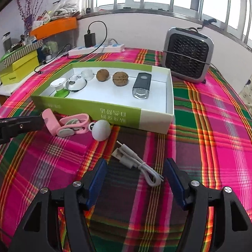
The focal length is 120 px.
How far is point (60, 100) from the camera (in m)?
0.141
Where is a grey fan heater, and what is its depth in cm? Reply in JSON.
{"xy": [189, 56], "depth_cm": 21.1}
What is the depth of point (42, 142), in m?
0.135
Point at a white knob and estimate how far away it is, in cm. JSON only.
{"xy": [101, 130], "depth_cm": 12.9}
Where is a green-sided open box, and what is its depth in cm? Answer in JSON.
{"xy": [89, 108], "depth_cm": 14.3}
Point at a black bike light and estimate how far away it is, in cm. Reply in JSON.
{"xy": [141, 85], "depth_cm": 18.7}
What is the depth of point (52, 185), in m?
0.101
